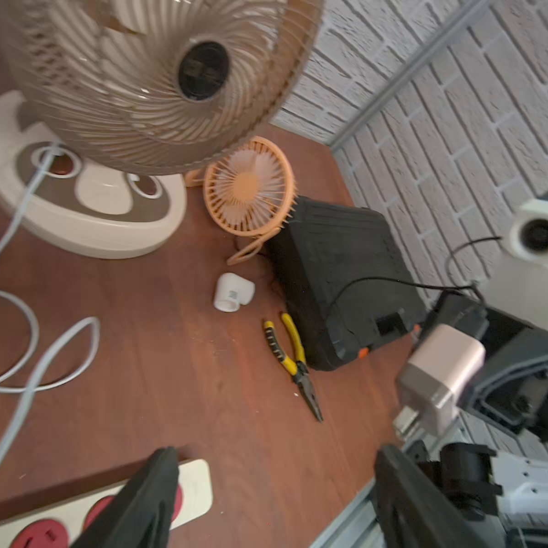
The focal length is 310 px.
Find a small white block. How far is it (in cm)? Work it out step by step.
Location: (234, 293)
Opposite edges: (225, 312), (240, 276)
Apparent span = sqrt((240 - 225)^2 + (312 - 276)^2) = 39 px
Physical span: about 5.0 cm
Distance from the camera = focal length * physical span / apparent span = 310 * 5.0 / 39 = 39.7 cm
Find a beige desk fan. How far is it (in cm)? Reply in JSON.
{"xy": [140, 71], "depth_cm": 21.2}
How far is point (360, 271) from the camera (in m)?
0.56
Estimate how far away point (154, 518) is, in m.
0.08
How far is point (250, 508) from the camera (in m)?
0.35
